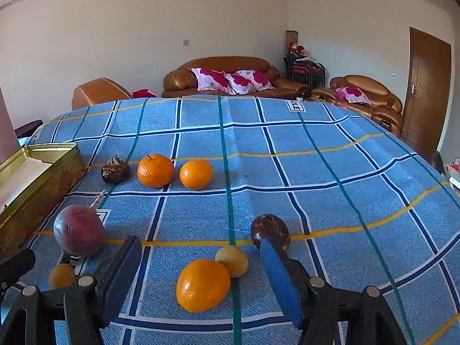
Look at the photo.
**Question:** Quick one: depth of the brown fruit near column 114, row 171?
**Answer:** 10.6 inches

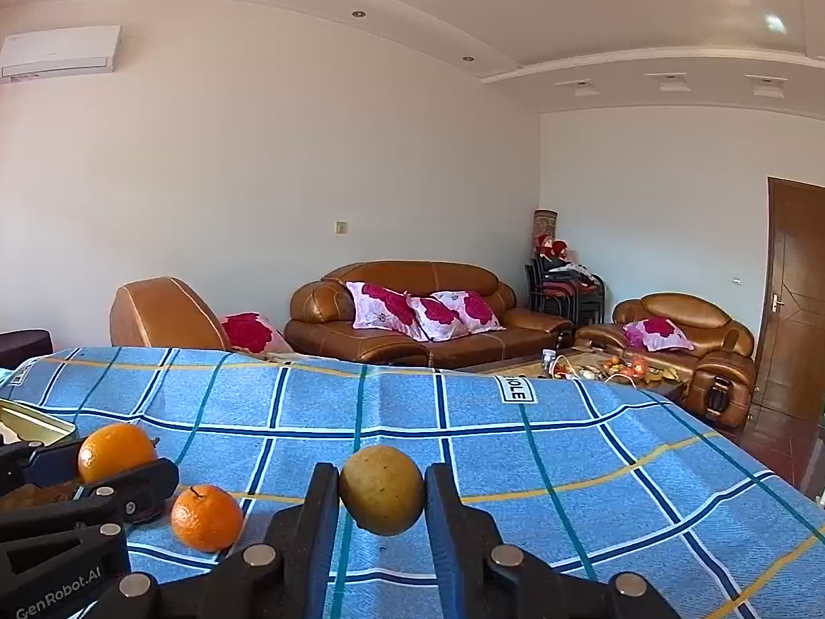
**Question:** Quick one: depth of the pear?
**Answer:** 4.3 inches

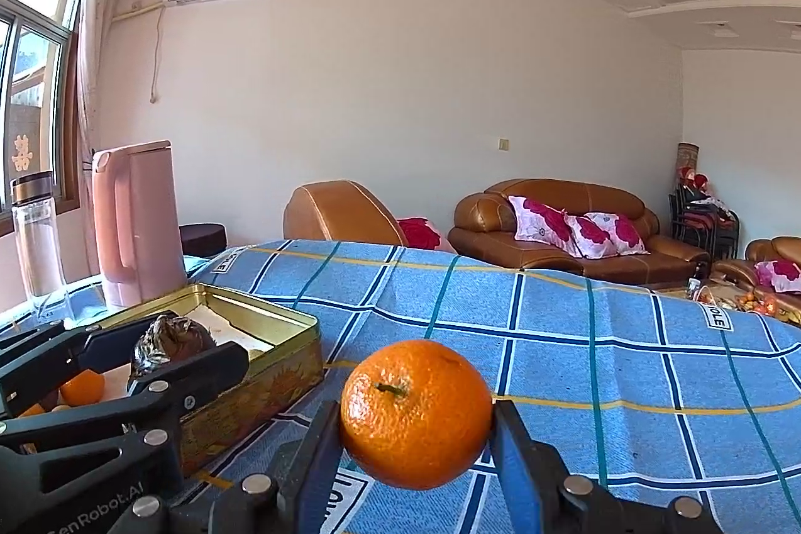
**Question:** Quick one: depth of the orange tangerine?
**Answer:** 3.9 inches

